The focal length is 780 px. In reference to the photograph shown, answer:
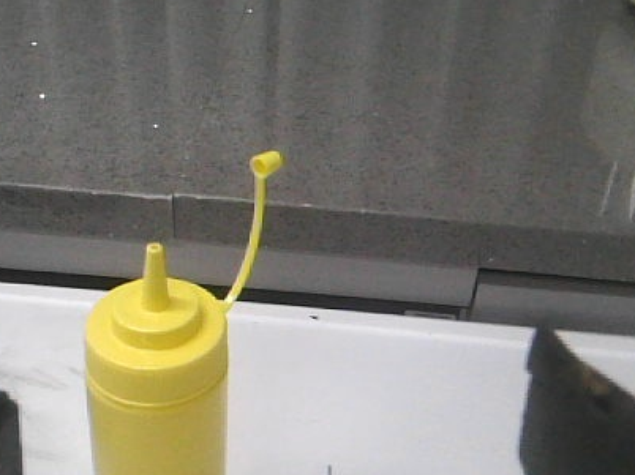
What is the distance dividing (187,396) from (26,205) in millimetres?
300

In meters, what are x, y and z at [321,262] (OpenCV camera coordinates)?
(0.003, 0.019, 0.587)

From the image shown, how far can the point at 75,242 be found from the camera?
57.7 centimetres

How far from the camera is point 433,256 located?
0.568m

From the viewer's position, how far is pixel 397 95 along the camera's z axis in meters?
0.728

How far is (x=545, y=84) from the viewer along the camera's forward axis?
2.539ft

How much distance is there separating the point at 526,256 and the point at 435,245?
0.063 meters

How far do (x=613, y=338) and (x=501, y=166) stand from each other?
0.150 meters

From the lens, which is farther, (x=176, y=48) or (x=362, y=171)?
(x=176, y=48)

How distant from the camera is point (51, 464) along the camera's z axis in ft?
1.500

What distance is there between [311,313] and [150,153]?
17.6cm

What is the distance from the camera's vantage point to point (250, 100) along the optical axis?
2.286 feet

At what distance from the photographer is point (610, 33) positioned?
0.916 metres

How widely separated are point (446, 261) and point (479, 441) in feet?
0.419

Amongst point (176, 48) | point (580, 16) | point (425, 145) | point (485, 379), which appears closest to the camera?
point (485, 379)

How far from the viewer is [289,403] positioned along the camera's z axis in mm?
517

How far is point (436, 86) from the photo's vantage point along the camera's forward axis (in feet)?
2.470

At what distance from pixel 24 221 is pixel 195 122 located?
16.8cm

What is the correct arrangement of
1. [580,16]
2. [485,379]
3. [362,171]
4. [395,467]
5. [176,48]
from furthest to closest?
[580,16], [176,48], [362,171], [485,379], [395,467]

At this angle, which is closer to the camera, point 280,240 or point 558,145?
point 280,240

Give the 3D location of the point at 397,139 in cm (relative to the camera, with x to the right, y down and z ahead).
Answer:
(6.6, -8.1, 64.8)

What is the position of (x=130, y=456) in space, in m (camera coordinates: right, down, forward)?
(-0.078, 0.092, 0.324)

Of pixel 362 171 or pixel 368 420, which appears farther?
pixel 362 171
